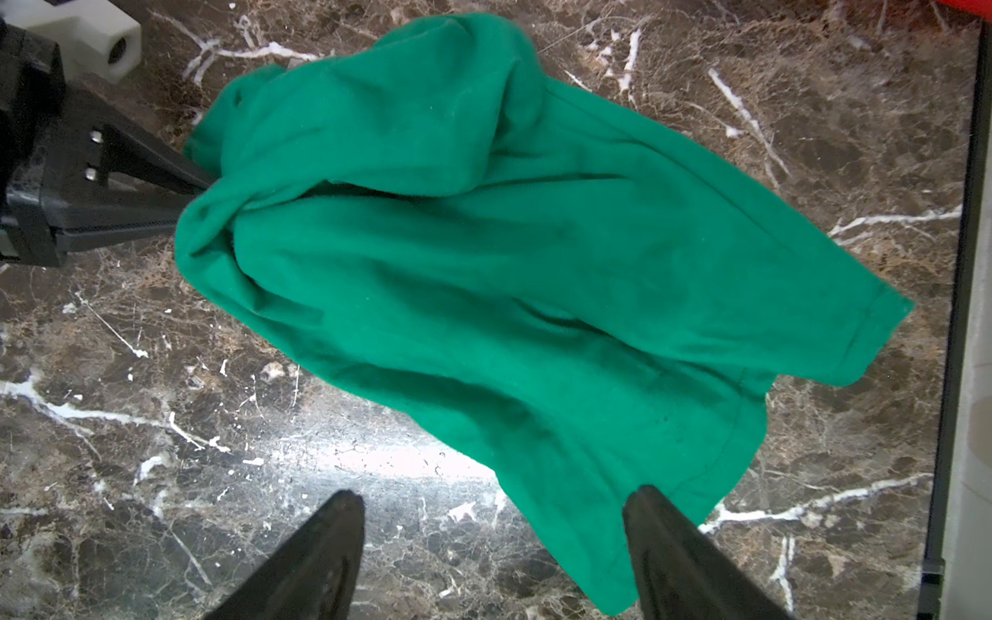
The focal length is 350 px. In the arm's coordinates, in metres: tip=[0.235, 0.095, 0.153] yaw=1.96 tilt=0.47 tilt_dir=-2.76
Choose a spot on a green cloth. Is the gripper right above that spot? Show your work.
Green cloth: pixel (545, 248)
Spot straight below the gripper: (495, 391)
Offset right in the picture ≈ 0.032 m
Offset up in the picture ≈ 0.088 m
Picture right, in the arm's axes = (cos(yaw), sin(yaw)) = (cos(1.96), sin(1.96)) = (-0.379, 0.925)
Picture up, in the arm's axes = (-sin(yaw), cos(yaw)) = (-0.925, -0.379)
Move = offset right * picture right + offset up * picture up = 0.032 * (-0.379, 0.925) + 0.088 * (-0.925, -0.379) = (-0.094, -0.004) m
New position = tip + move = (0.235, 0.095) + (-0.094, -0.004) = (0.141, 0.091) m
Distance to move = sqrt((-0.094)^2 + (-0.004)^2) = 0.094 m
Lined up (within 0.02 m)? 0.094 >= 0.02, so no
